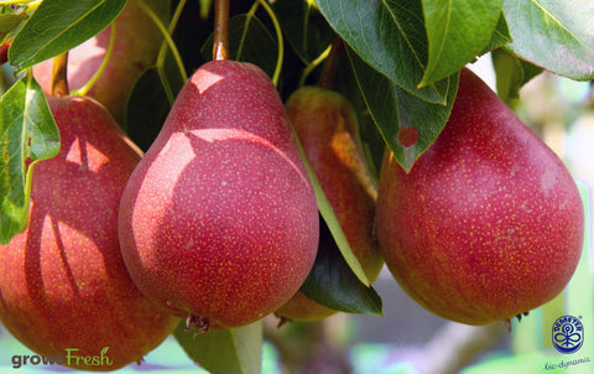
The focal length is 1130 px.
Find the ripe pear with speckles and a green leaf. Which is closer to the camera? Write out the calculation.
Ripe pear with speckles: pixel (220, 203), depth ≈ 37.7 cm
Green leaf: pixel (333, 221), depth ≈ 42.1 cm
Comparison: 37.7 < 42.1
Closer to the camera: ripe pear with speckles
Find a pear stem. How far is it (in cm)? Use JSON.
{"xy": [100, 67], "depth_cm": 46.9}
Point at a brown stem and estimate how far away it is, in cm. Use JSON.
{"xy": [331, 65], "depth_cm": 47.7}
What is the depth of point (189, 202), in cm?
37.7
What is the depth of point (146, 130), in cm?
48.5
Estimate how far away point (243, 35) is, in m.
0.47
